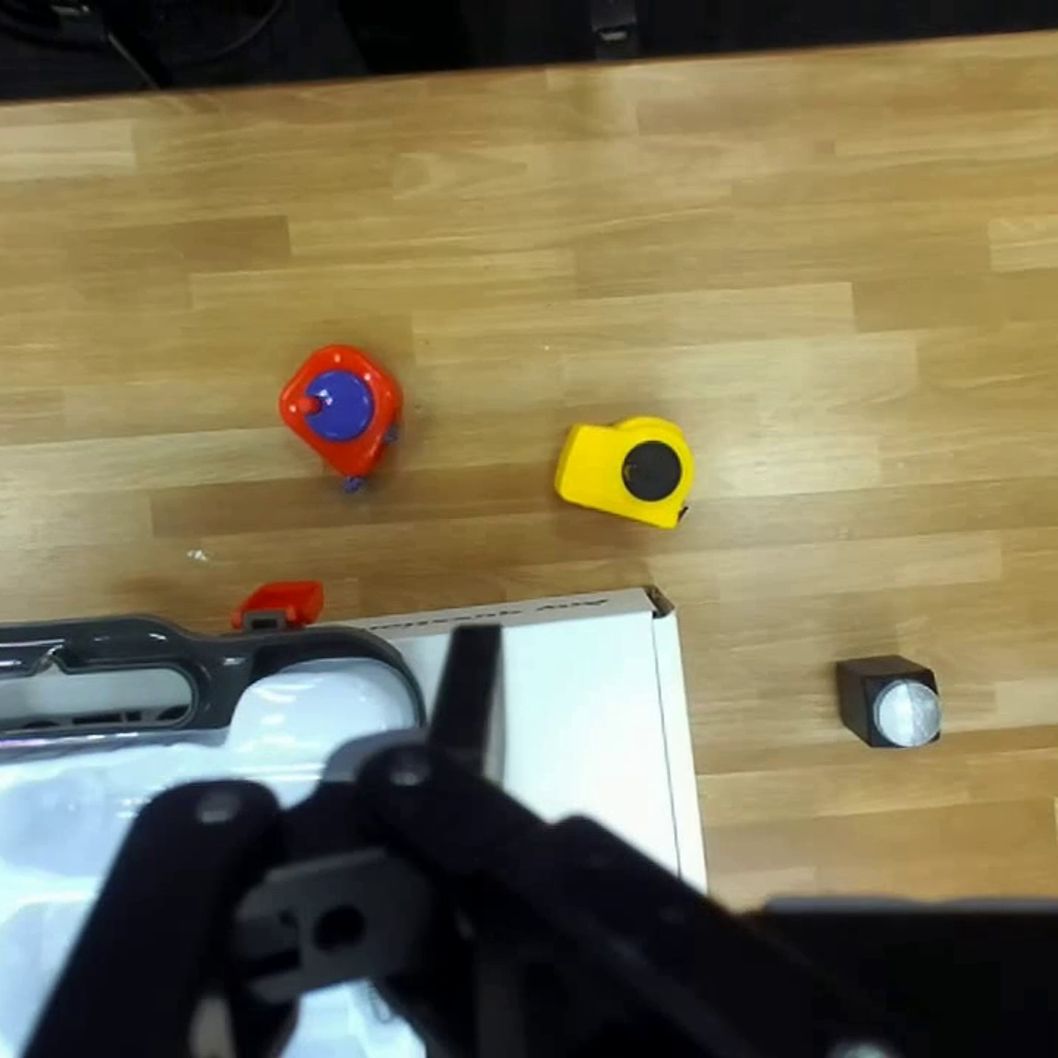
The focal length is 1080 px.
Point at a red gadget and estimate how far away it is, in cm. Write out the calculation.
Location: (340, 407)
Edges: (303, 364), (384, 449)
Apparent size = sqrt((384 - 303)^2 + (449 - 364)^2) = 117 px
True size: about 5.7 cm
Distance = focal length * true size / apparent size = 1080 * 5.7 / 117 = 52.6 cm
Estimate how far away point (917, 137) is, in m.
0.553
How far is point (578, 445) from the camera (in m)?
0.522
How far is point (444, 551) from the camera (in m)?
0.560
